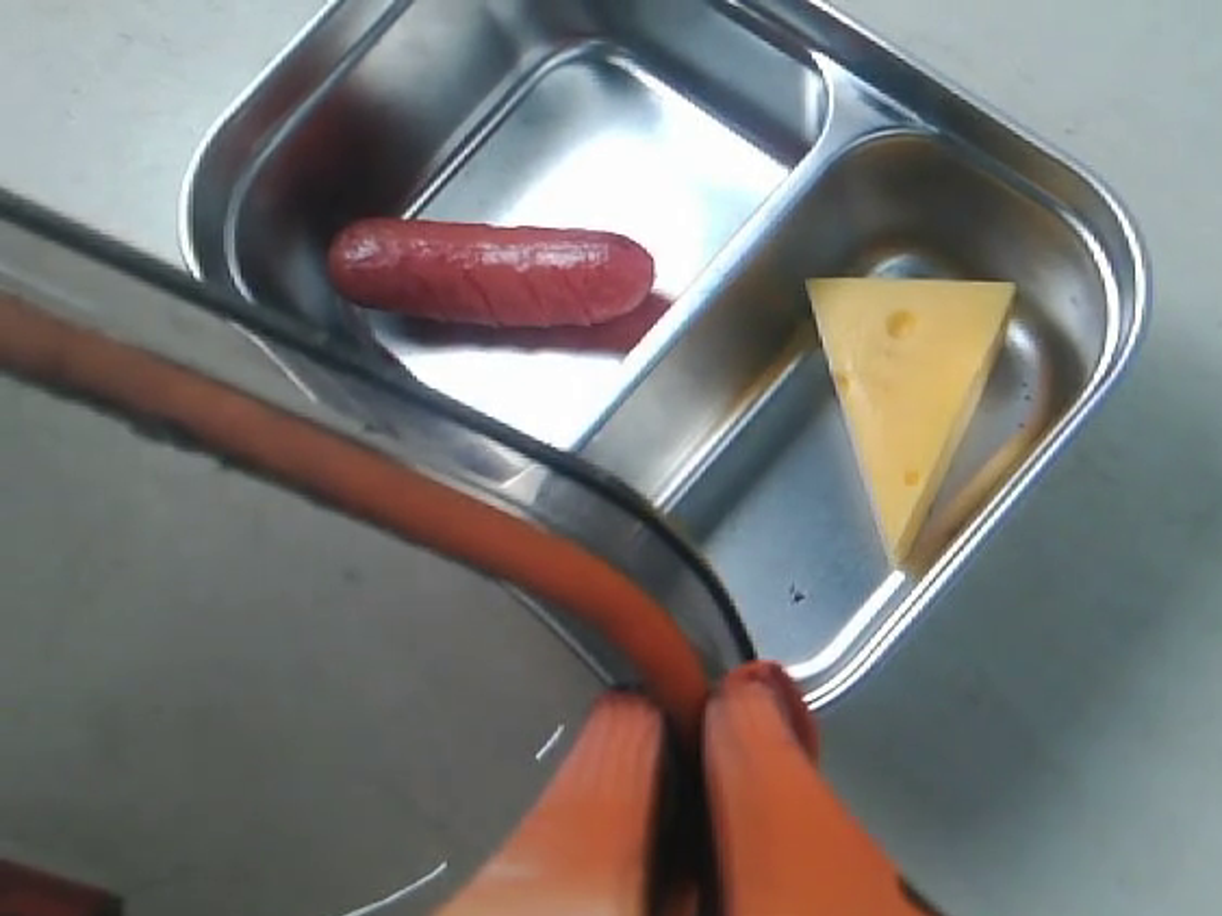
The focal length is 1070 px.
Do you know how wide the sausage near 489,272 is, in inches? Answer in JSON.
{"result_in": 1.1}

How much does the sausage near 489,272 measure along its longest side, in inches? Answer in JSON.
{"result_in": 3.7}

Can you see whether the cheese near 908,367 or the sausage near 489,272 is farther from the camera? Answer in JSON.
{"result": "sausage"}

